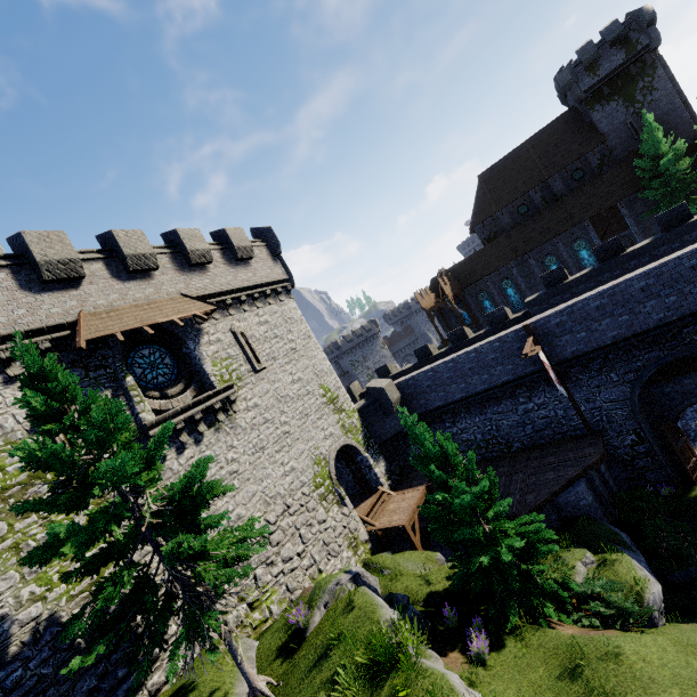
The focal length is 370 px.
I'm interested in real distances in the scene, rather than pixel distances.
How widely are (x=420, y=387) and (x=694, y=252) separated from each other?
14752 mm

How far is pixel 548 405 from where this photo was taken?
21004mm

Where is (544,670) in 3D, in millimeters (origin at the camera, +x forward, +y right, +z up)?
(9685, 5175, -8486)

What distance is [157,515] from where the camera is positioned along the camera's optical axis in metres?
9.16

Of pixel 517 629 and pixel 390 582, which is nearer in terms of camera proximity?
pixel 517 629

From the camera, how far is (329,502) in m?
18.3

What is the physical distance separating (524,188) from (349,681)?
46987 mm

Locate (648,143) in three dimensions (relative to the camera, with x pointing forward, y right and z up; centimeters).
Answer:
(3128, 2568, 1756)

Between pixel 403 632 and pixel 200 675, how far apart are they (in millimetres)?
5865

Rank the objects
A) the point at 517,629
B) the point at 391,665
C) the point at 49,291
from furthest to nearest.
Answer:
1. the point at 49,291
2. the point at 517,629
3. the point at 391,665

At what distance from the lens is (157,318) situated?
47.4 feet

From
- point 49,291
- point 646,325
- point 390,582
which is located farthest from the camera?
point 646,325

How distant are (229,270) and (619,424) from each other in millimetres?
22340

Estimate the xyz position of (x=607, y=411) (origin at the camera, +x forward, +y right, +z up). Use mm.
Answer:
(19640, 13880, -3370)

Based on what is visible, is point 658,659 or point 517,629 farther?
point 517,629

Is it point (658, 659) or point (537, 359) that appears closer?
point (658, 659)

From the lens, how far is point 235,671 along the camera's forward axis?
33.2 ft

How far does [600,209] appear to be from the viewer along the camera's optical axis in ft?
120

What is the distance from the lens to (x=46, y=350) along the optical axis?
12010 millimetres

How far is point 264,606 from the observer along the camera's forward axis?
1304 cm

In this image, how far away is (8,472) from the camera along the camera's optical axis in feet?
33.9

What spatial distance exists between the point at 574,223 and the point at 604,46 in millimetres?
16327

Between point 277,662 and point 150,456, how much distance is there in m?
6.99
